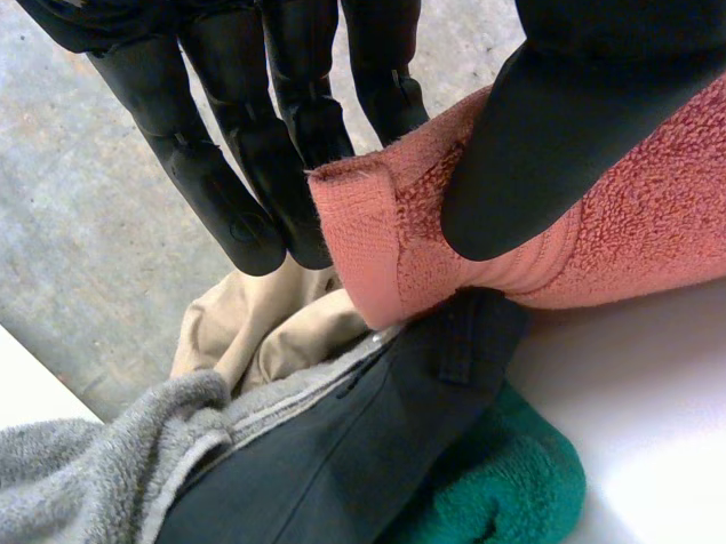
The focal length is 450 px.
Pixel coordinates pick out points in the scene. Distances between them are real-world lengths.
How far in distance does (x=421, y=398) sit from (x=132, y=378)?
493 millimetres

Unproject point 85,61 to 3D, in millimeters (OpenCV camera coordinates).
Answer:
(-318, -242, 512)

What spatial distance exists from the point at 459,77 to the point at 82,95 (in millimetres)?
470

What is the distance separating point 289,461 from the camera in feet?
0.642

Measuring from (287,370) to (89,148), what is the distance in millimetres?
355

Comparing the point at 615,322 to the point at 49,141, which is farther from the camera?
the point at 49,141

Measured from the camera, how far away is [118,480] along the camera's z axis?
0.192 metres

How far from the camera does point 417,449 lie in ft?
0.602

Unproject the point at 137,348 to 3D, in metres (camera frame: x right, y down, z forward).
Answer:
(-0.285, 0.096, 0.565)

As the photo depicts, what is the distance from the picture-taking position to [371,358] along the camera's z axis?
0.265 metres

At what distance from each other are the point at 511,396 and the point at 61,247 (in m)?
0.535

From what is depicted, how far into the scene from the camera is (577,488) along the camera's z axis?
0.553 feet

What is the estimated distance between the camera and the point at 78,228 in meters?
0.532

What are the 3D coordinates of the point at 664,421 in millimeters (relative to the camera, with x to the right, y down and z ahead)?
(124, 62, 182)

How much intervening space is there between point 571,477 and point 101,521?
0.188 meters

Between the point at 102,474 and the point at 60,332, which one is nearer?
the point at 102,474

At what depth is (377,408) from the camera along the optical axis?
20.5cm

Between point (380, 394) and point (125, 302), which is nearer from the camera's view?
point (380, 394)

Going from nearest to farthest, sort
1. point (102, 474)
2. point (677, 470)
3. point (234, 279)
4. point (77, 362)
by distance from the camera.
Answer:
point (677, 470)
point (102, 474)
point (234, 279)
point (77, 362)

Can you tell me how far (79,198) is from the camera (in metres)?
0.528

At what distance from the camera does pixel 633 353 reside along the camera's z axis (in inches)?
8.78

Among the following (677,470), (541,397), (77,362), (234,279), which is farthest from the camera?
(77,362)
